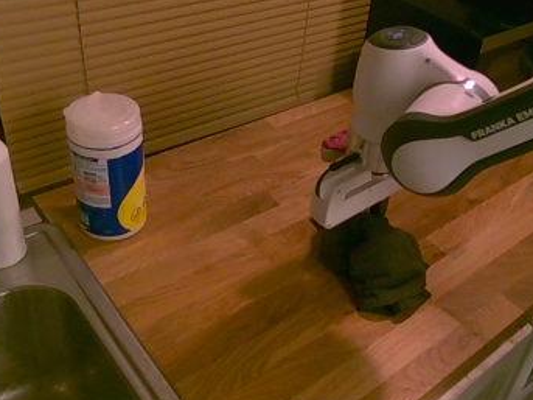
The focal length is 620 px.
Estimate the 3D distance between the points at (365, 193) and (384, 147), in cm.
16.4
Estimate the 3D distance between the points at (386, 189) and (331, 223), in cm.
9.7
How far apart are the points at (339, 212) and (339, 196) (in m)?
0.030
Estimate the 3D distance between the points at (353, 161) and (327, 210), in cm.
7.3
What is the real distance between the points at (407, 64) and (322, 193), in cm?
20.0
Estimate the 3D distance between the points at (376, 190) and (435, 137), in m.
0.229
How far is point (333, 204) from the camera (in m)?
0.799
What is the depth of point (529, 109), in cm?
57.6
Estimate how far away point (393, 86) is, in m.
0.721
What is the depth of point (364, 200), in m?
0.839
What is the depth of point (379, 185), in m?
0.845
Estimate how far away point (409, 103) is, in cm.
73.7
